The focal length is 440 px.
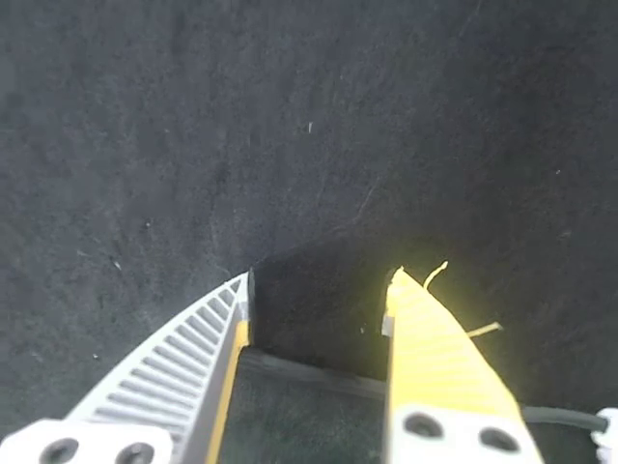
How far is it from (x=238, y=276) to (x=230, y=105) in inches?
1.76

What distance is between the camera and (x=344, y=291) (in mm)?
124

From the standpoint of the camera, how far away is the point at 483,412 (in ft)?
0.245

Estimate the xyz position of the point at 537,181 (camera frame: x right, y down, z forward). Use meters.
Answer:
(0.067, -0.012, 0.123)

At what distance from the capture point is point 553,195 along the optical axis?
124mm

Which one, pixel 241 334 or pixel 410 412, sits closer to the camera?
pixel 410 412

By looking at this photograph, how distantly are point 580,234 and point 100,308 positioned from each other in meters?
0.137

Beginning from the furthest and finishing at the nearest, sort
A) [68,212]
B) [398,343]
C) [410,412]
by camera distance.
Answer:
1. [68,212]
2. [398,343]
3. [410,412]

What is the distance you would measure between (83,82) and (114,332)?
0.216 ft

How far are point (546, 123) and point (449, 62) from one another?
0.032 metres

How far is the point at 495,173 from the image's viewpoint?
0.399ft

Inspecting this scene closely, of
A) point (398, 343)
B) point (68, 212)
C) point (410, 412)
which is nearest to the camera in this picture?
point (410, 412)

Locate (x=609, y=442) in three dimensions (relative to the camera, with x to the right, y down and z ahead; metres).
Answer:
(0.098, 0.068, 0.136)

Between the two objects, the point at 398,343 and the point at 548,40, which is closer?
the point at 398,343

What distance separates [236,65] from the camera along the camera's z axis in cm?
11.1

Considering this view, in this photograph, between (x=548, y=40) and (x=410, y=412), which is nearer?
(x=410, y=412)

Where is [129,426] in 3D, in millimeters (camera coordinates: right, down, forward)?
(-27, 33, 72)

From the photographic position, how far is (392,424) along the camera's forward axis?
0.237 ft

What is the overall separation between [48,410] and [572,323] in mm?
156

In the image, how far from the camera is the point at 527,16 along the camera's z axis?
11.5 centimetres

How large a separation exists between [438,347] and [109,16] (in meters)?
0.108

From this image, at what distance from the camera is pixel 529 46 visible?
11.6cm

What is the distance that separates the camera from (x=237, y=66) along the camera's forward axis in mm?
111
